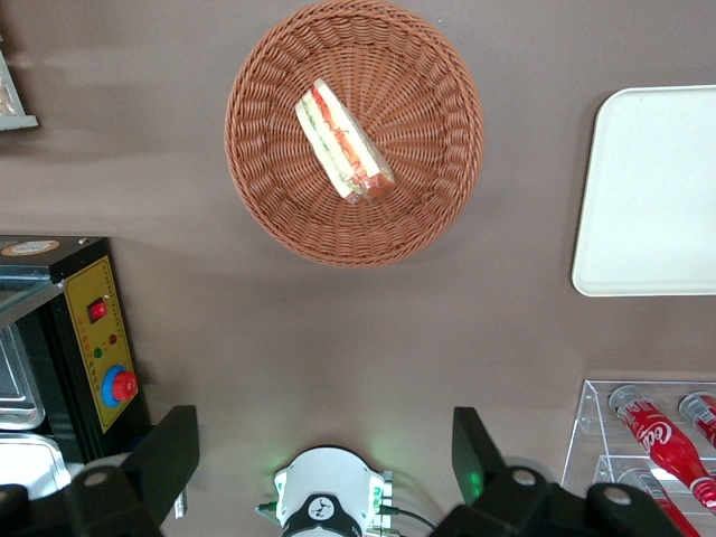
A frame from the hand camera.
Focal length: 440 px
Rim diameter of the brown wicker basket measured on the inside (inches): 10.8 inches
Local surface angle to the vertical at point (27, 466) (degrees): 88 deg
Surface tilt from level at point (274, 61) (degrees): 63 deg
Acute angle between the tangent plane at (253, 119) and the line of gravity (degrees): 30 deg
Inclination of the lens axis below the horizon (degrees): 69 deg
